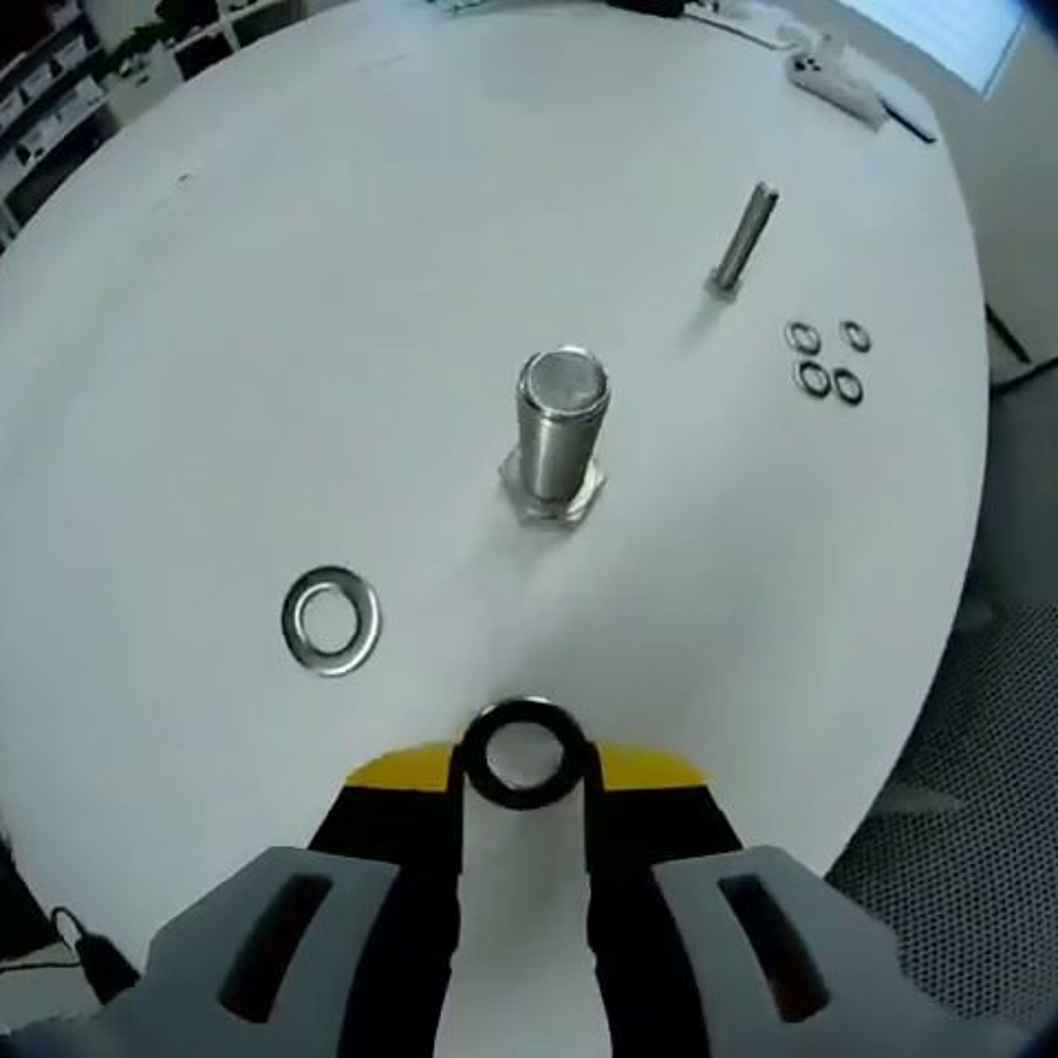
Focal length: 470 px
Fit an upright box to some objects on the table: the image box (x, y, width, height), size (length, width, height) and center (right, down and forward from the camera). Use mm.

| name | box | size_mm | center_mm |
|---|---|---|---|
| large silver bolt | [516, 346, 95, 159] | [22, 18, 69] | [7, -21, 128] |

